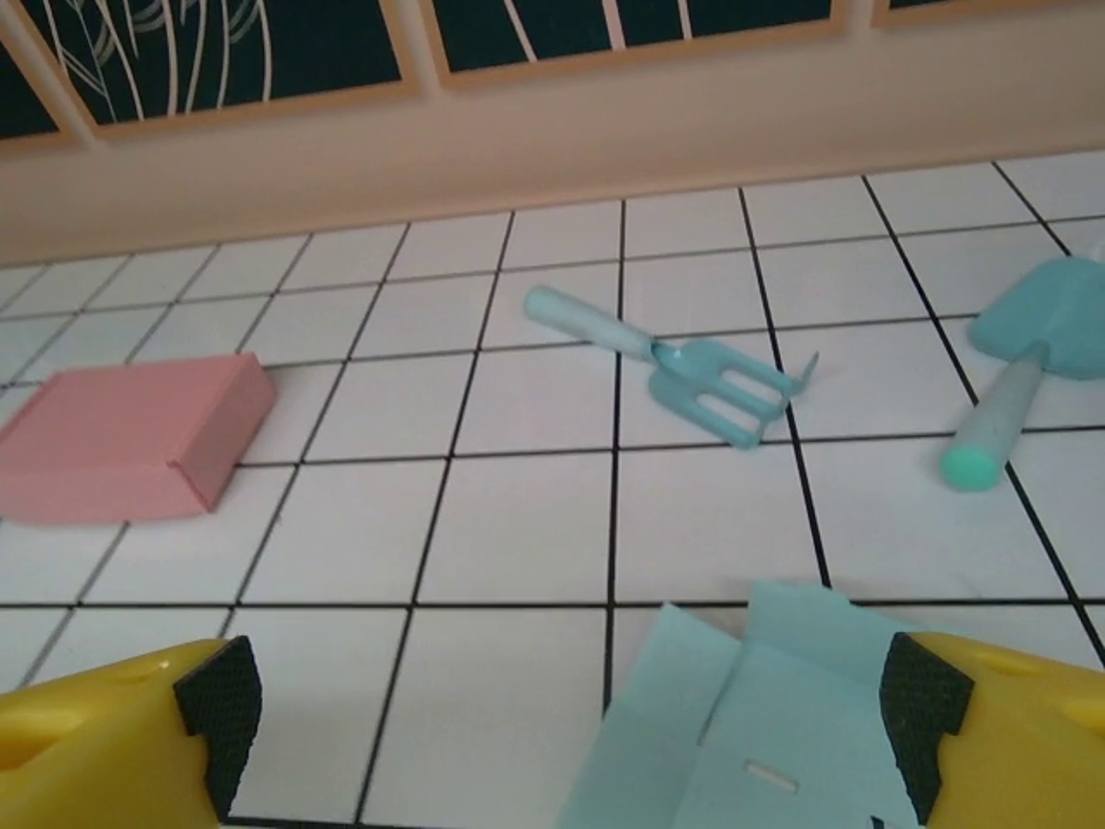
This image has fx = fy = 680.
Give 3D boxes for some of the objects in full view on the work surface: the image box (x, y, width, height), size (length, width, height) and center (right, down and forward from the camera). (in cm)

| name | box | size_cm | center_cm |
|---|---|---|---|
| blue garden hand fork | [523, 287, 295, 162] | [19.2, 6.1, 2.2] | [6.1, -4.1, 43.6] |

